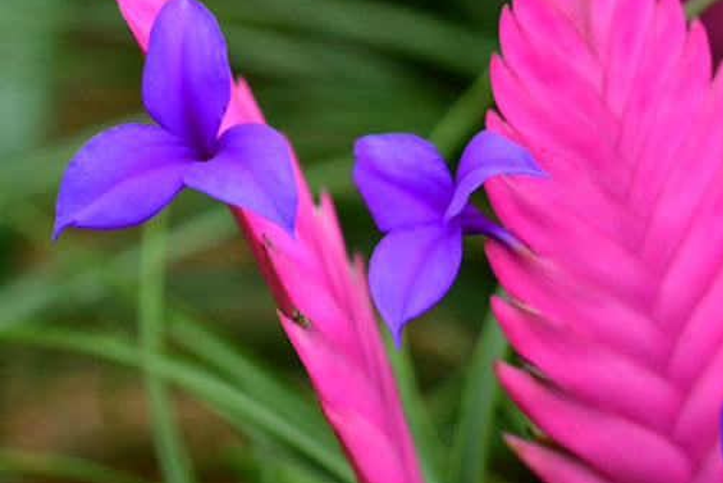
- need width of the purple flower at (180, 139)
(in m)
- 0.042 meters
